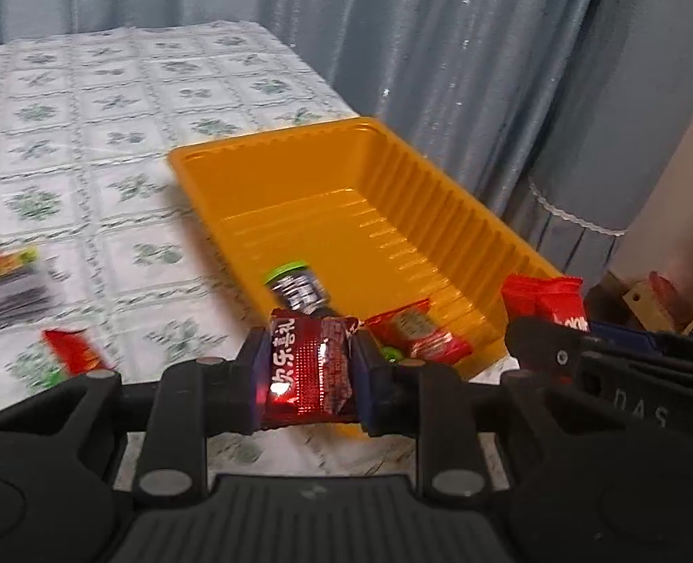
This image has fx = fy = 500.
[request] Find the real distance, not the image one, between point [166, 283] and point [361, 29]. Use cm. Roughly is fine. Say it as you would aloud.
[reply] eighty-four centimetres
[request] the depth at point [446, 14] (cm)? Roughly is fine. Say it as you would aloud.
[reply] one hundred eleven centimetres
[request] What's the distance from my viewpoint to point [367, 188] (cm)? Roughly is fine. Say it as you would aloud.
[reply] forty-nine centimetres
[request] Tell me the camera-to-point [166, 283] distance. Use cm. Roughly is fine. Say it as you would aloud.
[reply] thirty-seven centimetres
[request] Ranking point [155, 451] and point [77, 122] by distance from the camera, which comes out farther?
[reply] point [77, 122]
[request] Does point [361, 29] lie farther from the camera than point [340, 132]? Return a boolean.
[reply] true
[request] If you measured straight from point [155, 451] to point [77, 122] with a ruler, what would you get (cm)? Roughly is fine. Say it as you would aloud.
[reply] fifty-three centimetres
